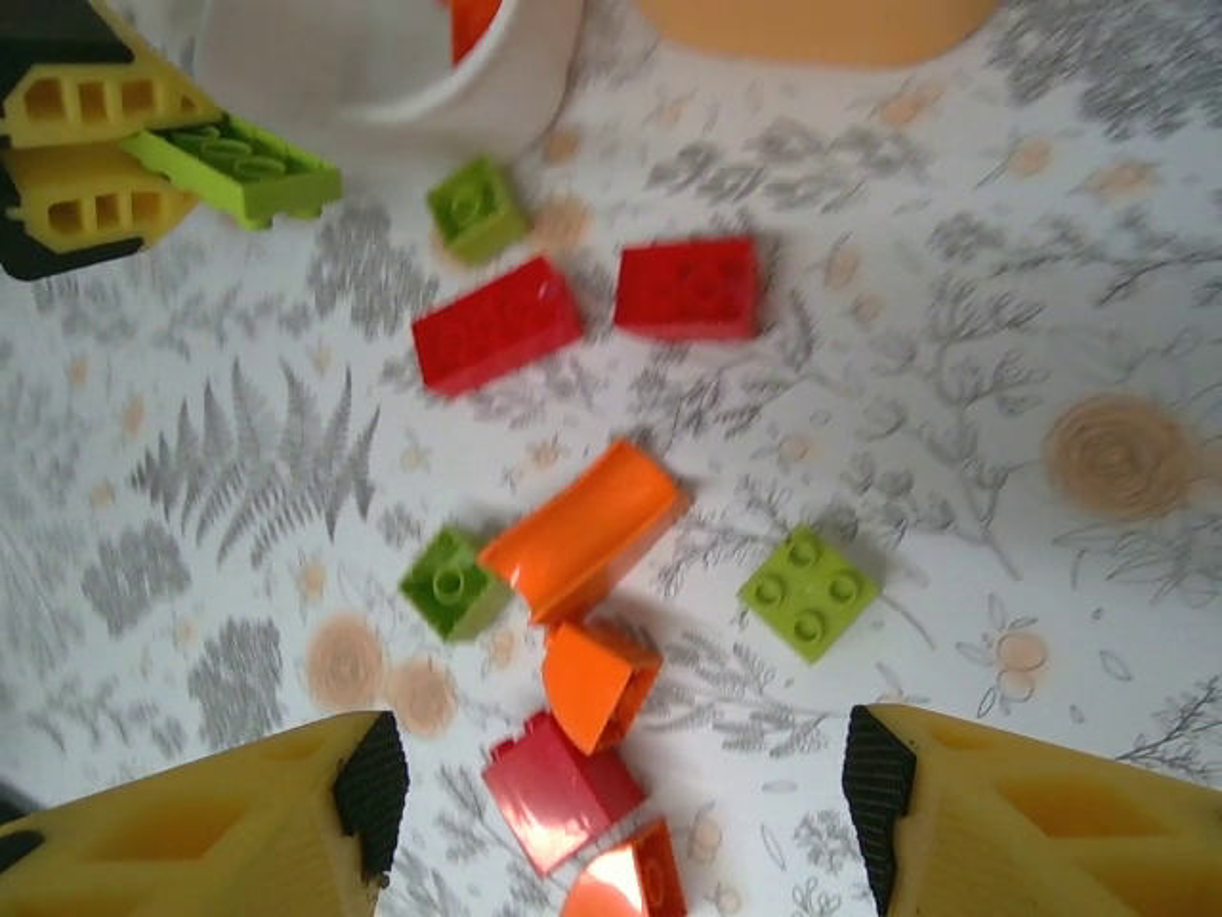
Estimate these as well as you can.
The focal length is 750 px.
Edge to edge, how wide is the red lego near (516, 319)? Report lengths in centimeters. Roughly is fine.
3 cm
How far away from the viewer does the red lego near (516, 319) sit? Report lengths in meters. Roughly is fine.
0.28 m
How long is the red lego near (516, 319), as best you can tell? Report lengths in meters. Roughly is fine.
0.07 m
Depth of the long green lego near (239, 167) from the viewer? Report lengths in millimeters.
200 mm
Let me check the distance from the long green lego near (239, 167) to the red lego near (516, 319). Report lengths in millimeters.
109 mm
